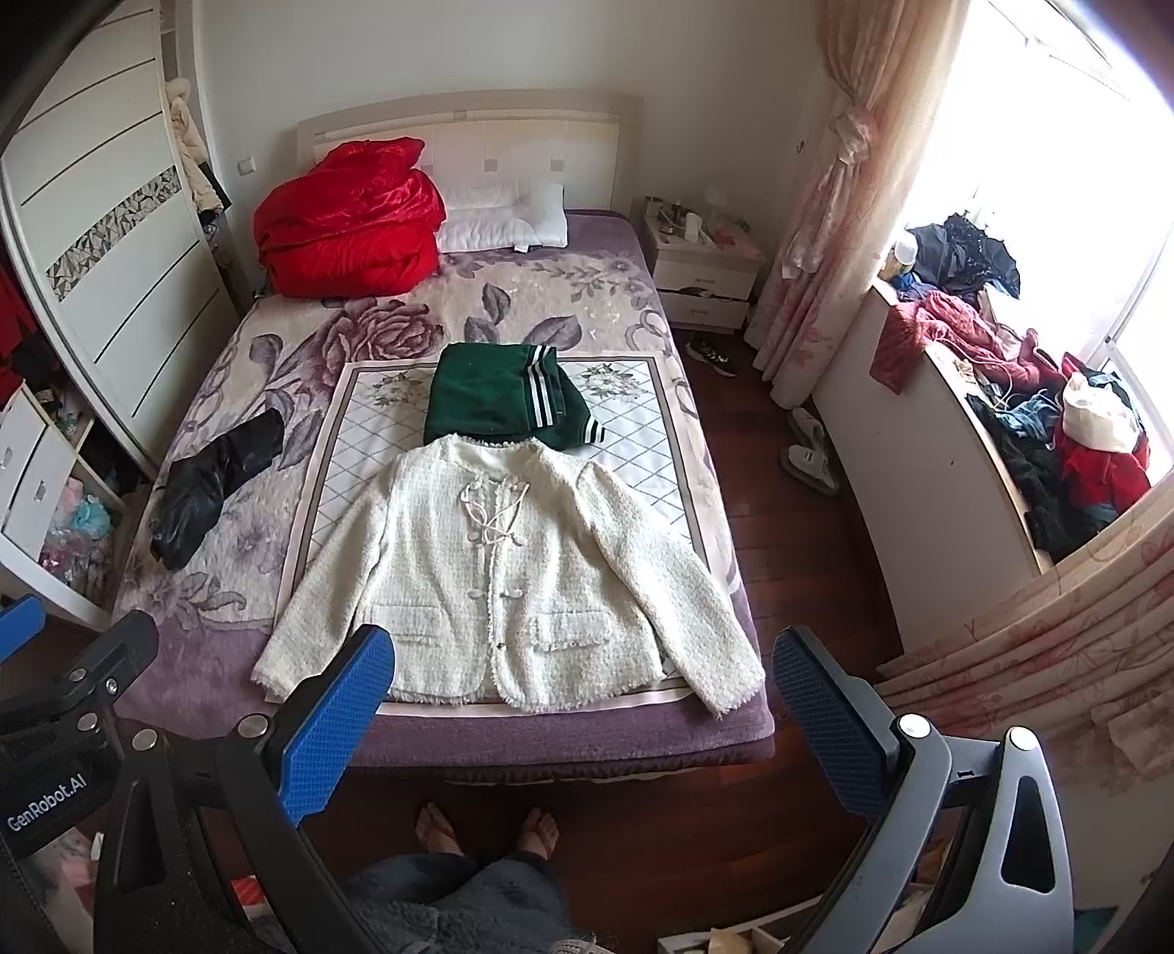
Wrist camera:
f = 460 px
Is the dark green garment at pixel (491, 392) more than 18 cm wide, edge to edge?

yes

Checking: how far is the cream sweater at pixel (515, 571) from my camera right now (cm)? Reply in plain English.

Relative to the camera, the cream sweater at pixel (515, 571) sits at a depth of 78.8 cm.

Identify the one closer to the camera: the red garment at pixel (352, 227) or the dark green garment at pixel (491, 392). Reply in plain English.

Between the red garment at pixel (352, 227) and the dark green garment at pixel (491, 392), the lens is nearest to the dark green garment.

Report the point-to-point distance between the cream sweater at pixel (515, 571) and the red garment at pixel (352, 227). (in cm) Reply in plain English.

The cream sweater at pixel (515, 571) and the red garment at pixel (352, 227) sit about 118.9 cm from each other.

